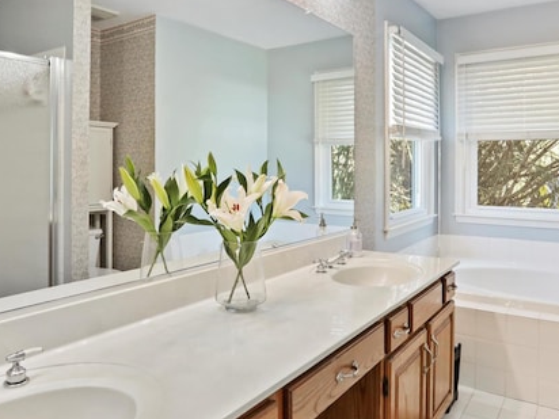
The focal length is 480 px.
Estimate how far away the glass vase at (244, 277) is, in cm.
147.7
